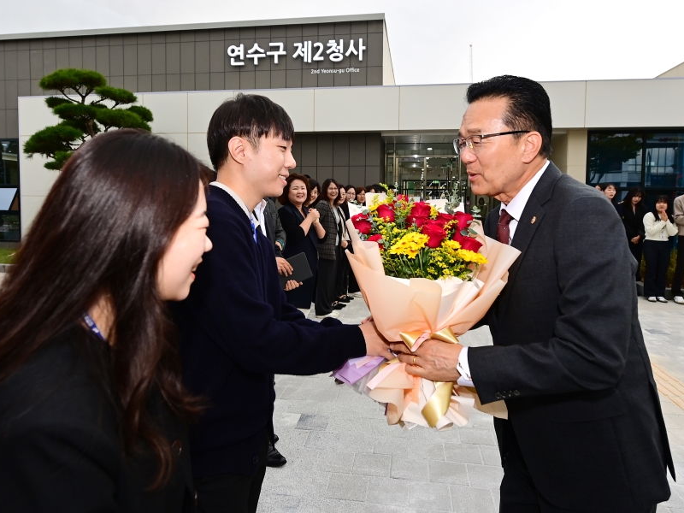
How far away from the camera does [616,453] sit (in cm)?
162

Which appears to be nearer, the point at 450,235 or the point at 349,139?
the point at 450,235

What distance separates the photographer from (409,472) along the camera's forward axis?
3.38 m

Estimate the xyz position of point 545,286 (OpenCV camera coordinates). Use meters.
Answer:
(0.62, 0.09, 1.67)

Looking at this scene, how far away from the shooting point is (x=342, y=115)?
52.3 feet

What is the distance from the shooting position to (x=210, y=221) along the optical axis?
161 cm

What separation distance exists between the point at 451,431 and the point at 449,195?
2.36 metres

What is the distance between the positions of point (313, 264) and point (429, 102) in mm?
9835

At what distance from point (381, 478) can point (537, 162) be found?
2.23 m

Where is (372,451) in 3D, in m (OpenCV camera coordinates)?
(0.21, 1.32, 3.69)

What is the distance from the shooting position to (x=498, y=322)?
194 centimetres

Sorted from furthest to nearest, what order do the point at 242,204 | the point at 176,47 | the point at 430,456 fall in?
1. the point at 176,47
2. the point at 430,456
3. the point at 242,204

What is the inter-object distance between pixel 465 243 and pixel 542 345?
42cm

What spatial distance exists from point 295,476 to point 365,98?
45.2 ft

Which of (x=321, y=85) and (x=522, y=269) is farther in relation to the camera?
(x=321, y=85)

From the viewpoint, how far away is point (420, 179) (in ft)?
68.0

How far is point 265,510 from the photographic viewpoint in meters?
2.92

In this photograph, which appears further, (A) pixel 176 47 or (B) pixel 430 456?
(A) pixel 176 47

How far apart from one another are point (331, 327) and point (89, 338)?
101 centimetres

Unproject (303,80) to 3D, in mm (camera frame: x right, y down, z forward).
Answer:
(-1312, -6057, 18666)

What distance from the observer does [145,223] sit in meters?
1.01

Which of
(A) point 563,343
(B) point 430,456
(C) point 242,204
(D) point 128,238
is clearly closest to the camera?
(D) point 128,238

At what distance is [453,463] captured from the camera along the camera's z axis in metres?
3.50
